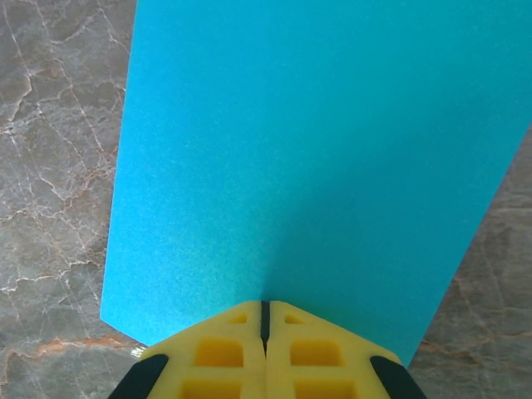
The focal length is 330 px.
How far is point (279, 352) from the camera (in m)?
0.065
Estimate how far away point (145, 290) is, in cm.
10.6
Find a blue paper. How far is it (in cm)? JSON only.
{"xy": [317, 151], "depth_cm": 7.5}
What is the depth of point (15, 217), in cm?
12.4
